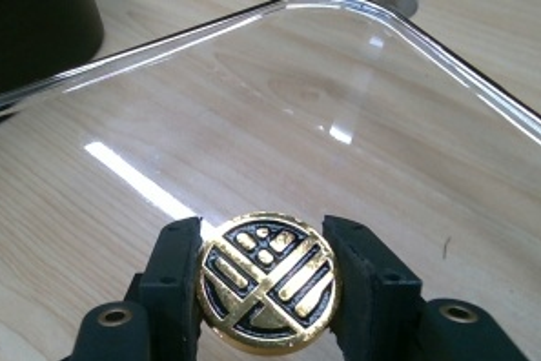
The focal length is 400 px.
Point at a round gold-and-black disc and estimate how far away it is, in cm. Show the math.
Location: (268, 285)
Edge pixels: (268, 214), (268, 352)
Span in the image = 352 - 214 = 138 px
Physical span ≈ 3.2 cm
Distance = focal length · physical span / span in the image = 400 · 3.2 / 138 = 9.3 cm
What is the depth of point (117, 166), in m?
0.187
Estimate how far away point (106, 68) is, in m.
0.226
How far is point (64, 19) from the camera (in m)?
0.204
